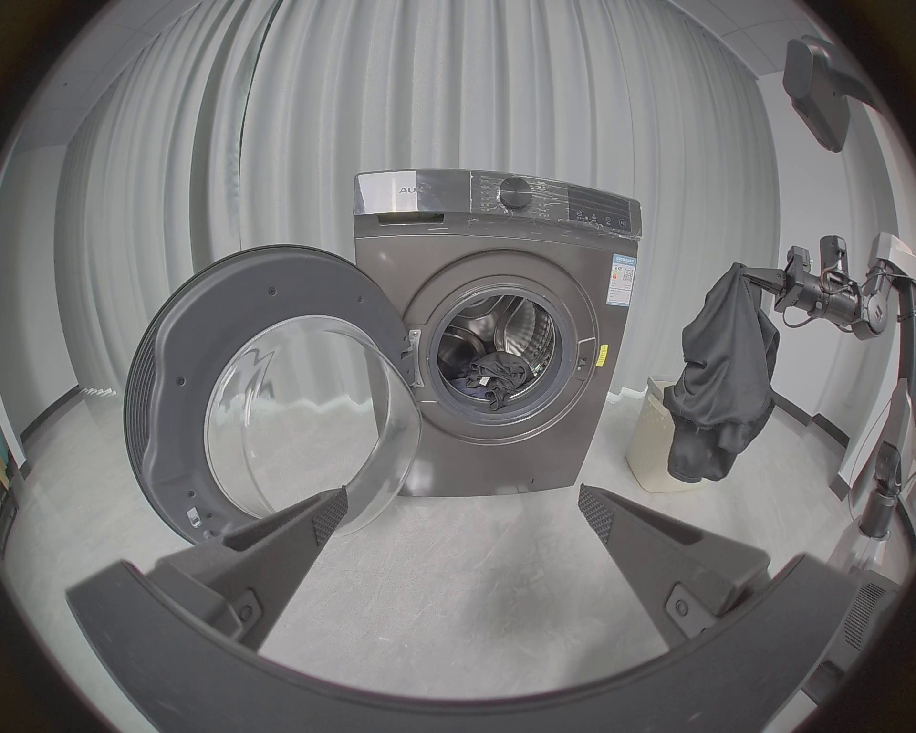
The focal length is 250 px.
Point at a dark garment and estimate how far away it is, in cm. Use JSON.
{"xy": [501, 372], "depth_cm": 68.7}
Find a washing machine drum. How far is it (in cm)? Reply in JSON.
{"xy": [233, 370], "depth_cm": 19.5}
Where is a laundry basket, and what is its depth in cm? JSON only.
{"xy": [650, 444], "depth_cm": 69.6}
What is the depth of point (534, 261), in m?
0.456
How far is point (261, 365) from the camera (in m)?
0.223
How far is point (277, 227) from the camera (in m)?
0.817
